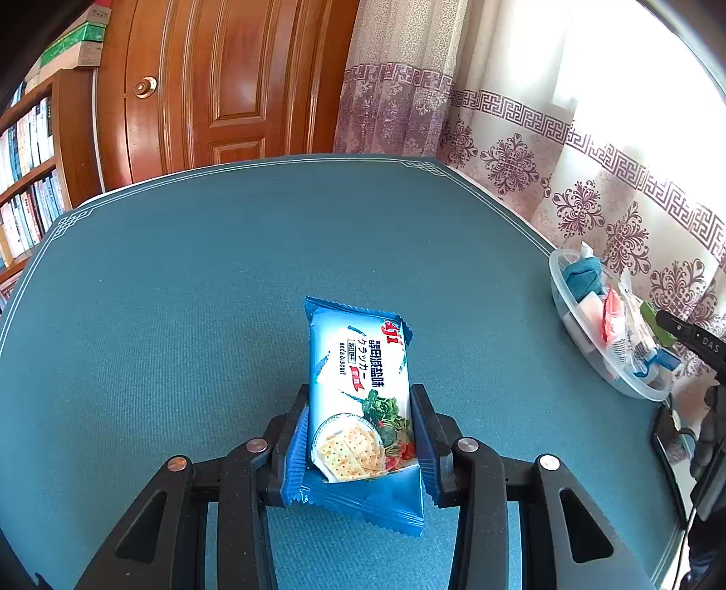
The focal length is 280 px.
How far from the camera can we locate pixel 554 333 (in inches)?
8.80

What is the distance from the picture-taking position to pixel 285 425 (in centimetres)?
8.9

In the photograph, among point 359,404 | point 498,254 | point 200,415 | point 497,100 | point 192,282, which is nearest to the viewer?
point 359,404

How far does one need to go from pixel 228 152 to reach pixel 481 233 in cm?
82.7

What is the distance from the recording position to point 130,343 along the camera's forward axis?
145mm

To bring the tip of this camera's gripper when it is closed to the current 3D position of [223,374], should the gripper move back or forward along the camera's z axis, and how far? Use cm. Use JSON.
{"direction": "forward", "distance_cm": 1.9}

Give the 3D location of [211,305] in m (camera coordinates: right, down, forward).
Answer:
(-0.111, -0.010, 0.180)

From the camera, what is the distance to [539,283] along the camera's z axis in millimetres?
276

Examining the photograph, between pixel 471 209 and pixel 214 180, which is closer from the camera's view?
pixel 214 180

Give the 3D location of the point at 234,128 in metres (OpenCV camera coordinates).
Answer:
(-0.414, -0.603, 0.662)

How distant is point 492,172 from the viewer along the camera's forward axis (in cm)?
48.4

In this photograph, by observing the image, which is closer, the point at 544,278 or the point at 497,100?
the point at 544,278

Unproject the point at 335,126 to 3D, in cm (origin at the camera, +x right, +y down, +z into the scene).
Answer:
(-10.5, -67.3, 80.5)

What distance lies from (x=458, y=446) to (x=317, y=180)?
0.37m

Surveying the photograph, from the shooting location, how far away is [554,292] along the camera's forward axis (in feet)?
0.80

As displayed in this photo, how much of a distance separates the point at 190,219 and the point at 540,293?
391 millimetres

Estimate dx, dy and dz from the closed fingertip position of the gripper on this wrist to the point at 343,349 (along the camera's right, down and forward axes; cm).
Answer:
(-0.9, -2.2, -1.1)

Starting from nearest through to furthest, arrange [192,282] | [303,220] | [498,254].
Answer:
[192,282] < [303,220] < [498,254]

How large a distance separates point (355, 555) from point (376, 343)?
105 mm

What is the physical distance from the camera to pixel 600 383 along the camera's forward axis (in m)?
0.19

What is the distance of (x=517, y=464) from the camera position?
7.1 cm

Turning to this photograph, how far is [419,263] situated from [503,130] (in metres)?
0.43

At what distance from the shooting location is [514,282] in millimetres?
265

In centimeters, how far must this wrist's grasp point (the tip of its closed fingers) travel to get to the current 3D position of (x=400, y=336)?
3.2

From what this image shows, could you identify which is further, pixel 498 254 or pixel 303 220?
pixel 498 254

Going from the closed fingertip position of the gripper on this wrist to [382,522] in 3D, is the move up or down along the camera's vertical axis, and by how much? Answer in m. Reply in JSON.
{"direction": "down", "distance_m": 0.044}

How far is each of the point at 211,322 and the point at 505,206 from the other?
47.9cm
